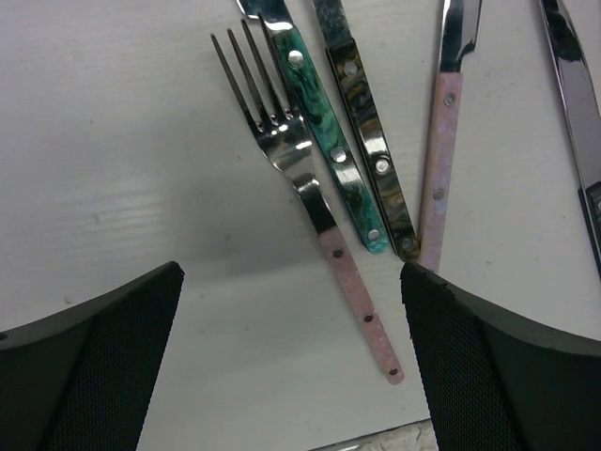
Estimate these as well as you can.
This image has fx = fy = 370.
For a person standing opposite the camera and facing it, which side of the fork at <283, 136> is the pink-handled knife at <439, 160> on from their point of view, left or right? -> Left
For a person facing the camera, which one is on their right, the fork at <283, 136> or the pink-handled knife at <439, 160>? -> The fork
